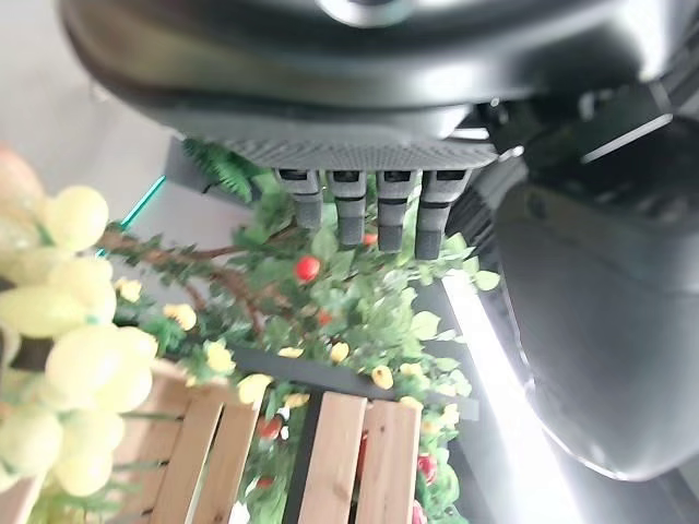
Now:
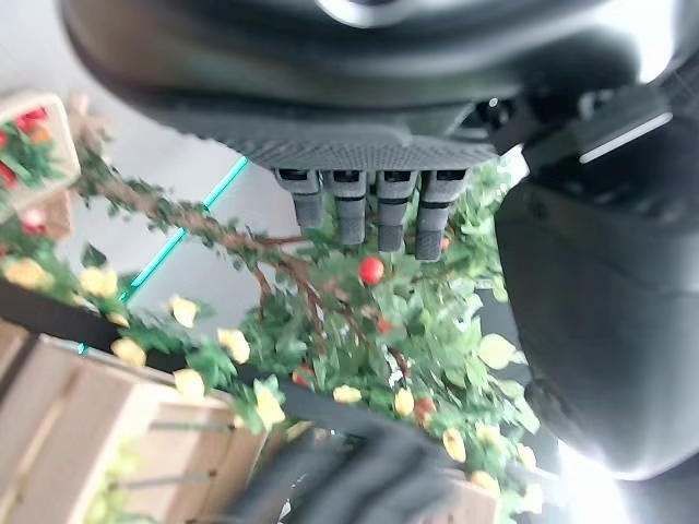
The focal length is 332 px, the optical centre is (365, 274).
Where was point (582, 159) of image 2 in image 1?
on the gripper
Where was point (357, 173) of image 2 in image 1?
on the gripper
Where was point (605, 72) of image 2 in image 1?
on the gripper
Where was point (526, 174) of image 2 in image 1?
on the gripper
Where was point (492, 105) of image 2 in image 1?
on the gripper
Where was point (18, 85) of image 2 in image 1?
out of view
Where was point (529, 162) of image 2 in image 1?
on the gripper
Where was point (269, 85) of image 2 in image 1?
on the gripper
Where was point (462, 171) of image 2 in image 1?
on the gripper
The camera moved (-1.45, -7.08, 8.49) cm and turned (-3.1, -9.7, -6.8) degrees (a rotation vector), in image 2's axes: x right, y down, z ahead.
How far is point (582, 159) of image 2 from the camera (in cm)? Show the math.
In image 1: it moves with the camera, so can't triangulate
Depth by eye ≈ 5.8 cm
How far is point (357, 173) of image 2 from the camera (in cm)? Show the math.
In image 1: it moves with the camera, so can't triangulate
Depth by eye ≈ 13.6 cm
